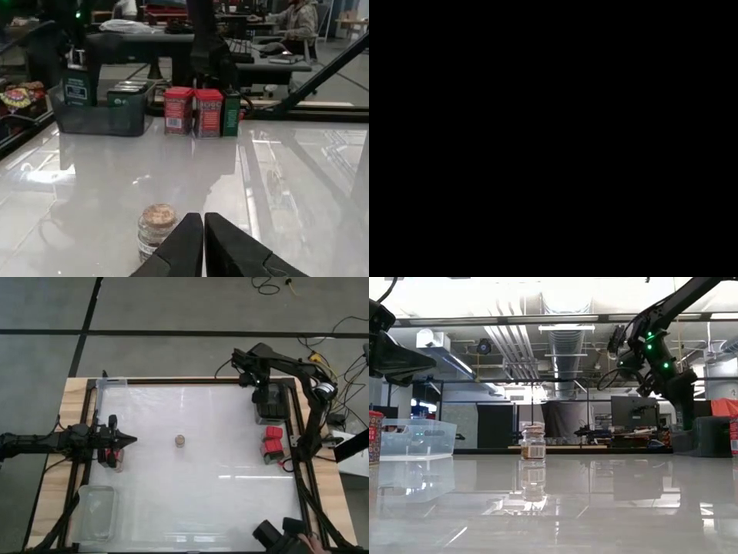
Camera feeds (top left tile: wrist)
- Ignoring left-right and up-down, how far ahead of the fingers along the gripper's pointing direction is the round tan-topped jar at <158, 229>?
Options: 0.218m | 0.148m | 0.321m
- 0.148m
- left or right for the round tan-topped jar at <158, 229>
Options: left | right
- left
